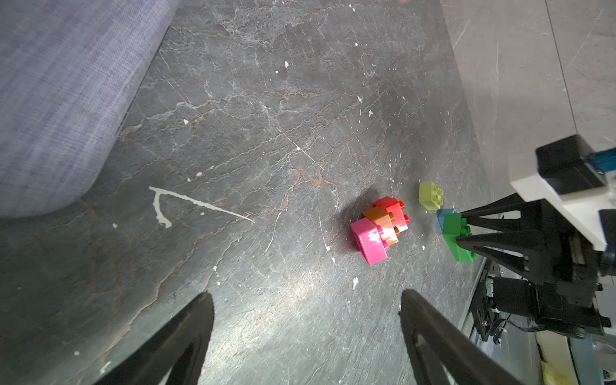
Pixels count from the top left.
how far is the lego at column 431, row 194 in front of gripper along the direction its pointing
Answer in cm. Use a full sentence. Depth-wise, along the approach, the lego at column 431, row 194 lies in front of the fingers by 22.2 cm.
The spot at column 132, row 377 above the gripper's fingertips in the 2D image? No.
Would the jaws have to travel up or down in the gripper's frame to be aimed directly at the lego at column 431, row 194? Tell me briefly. The gripper should go down.
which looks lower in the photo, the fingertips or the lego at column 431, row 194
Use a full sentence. The fingertips are lower in the photo.
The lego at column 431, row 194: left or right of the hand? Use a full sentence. The lego at column 431, row 194 is positioned to the gripper's right.
